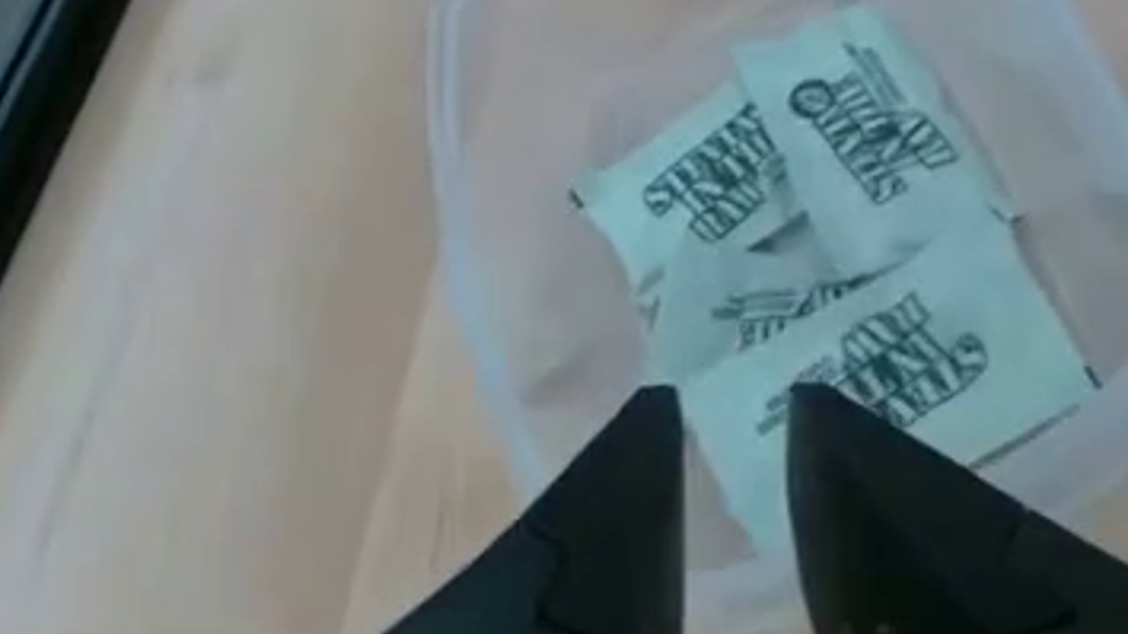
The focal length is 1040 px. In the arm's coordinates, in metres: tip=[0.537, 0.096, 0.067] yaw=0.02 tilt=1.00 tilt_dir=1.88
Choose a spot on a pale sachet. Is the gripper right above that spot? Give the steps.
Pale sachet: at (893, 189)
Where the gripper would land: (865, 573)
Error right in the picture ≈ 0.015 m
Error up in the picture ≈ 0.062 m
Picture right, in the arm's axes = (cos(yaw), sin(yaw)) = (cos(0.02), sin(0.02)) = (1.000, 0.020)
Picture up, in the arm's axes = (-sin(yaw), cos(yaw)) = (-0.020, 1.000)
Move = error right × picture right + error up × picture up = 0.015 × (1.000, 0.020) + 0.062 × (-0.020, 1.000) = (0.014, 0.062) m
Goal = tip + move = (0.537, 0.096) + (0.014, 0.062) = (0.551, 0.158) m
Length of the move = √(0.014² + 0.062²) = 0.064 m
Lined up (within 0.02 m)? 0.064 ≥ 0.02, so no
